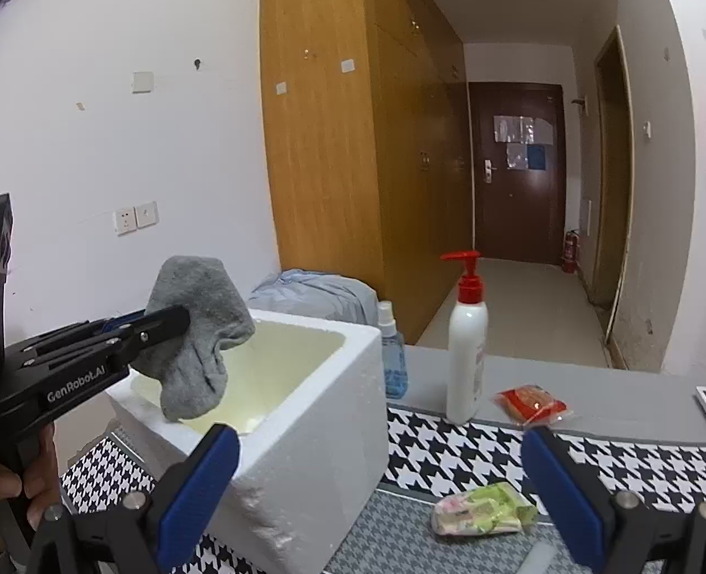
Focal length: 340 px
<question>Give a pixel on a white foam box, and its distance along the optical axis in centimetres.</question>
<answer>(318, 451), 19.4 cm</answer>
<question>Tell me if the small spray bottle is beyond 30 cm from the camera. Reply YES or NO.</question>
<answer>YES</answer>
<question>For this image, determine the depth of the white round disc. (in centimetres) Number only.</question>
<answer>can't see any white round disc</answer>
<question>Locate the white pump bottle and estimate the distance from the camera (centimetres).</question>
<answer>(466, 362), 33.2 cm</answer>
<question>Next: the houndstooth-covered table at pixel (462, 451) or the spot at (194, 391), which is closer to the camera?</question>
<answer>spot at (194, 391)</answer>
